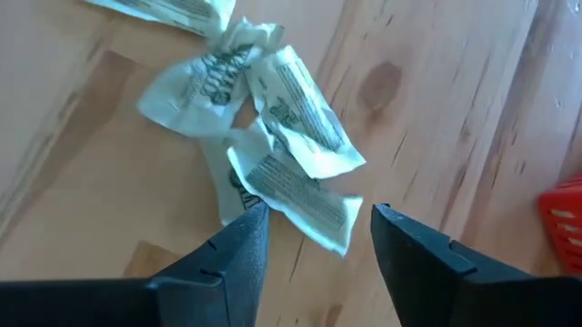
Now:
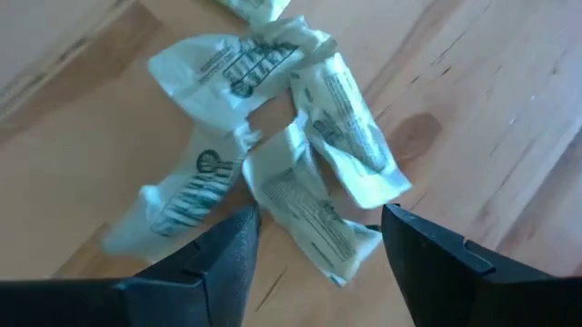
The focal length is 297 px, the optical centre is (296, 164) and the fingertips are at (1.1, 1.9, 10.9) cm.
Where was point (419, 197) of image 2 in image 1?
[402, 137]
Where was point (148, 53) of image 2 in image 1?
[134, 96]
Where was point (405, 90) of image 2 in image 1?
[359, 48]
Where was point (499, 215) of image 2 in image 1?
[478, 134]
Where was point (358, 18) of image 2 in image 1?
[296, 1]
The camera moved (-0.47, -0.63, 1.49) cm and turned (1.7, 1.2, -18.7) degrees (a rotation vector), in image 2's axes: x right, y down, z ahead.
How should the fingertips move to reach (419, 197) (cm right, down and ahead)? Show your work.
Match in image 1: (402, 137)
Lens distortion: small
Without the rotation = (402, 137) rotated by (-1.7, -1.2, 18.7) degrees = (397, 180)
Parallax in x = 397 - 419 = -22 px
Pixels from centre = 397 - 296 = 101 px
Depth = (focal length * move right - pixels from centre * move ahead) / parallax = (297 * (-0.47) - 101 * 1.49) / (-22) = (-139.59 - 150.49) / (-22) = -290.08 / (-22) = 13.2 cm
Right of the camera = (x - centre x) * depth / focal length = (419 - 296) * 13.2 / 297 = 5.5 cm
Down from the camera = (y - centre y) * depth / focal length = (197 - 164) * 13.2 / 297 = 1.5 cm
Offset = (right, down, depth) - fingertips = (5.5, 1.5, 13.2) - (1.1, 1.9, 10.9) = (4.4, -0.4, 2.3) cm
Between the fingers? no
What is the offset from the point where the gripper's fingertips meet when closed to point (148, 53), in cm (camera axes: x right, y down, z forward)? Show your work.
Match in image 1: (134, 96)
Lens distortion: small
Without the rotation = (134, 96) rotated by (-1.7, -1.2, 18.7) degrees = (157, 55)
Parallax in x = 157 - 148 = 9 px, too small to triangulate
Depth ~ 10.1 cm
Right of the camera = (x - centre x) * depth / focal length = (148 - 296) * 10.1 / 297 = -5.0 cm
Down from the camera = (y - centre y) * depth / focal length = (53 - 164) * 10.1 / 297 = -3.8 cm
Offset = (right, down, depth) - fingertips = (-5.0, -3.8, 10.1) - (1.1, 1.9, 10.9) = (-6.1, -5.7, -0.8) cm
Between the fingers? no
